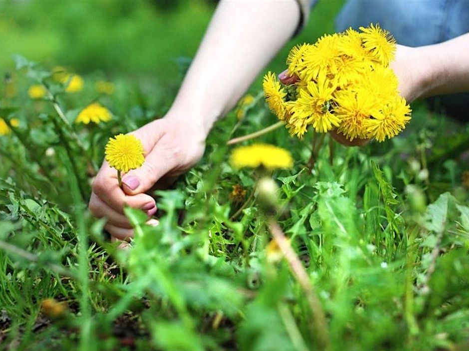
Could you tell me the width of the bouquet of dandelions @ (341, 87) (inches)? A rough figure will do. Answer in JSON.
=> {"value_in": 4}
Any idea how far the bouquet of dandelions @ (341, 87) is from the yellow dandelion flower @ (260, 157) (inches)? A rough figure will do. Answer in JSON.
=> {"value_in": 5}
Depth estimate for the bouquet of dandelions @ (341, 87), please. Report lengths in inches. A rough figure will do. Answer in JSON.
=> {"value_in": 29}
